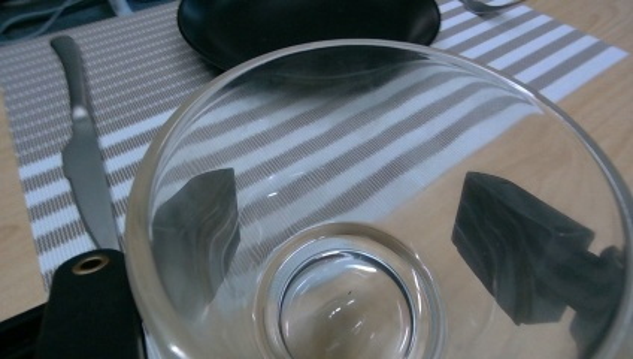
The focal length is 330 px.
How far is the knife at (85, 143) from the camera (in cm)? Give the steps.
Physical size: about 2.0 cm
Edge pixels: (65, 147), (97, 141)
Size in pixels = sqrt((97 - 65)^2 + (147 - 141)^2) = 33 px
Distance = focal length * physical size / size in pixels = 330 * 2.0 / 33 = 20.0 cm
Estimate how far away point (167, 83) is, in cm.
24.3
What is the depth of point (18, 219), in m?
0.175
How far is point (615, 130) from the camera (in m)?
0.217
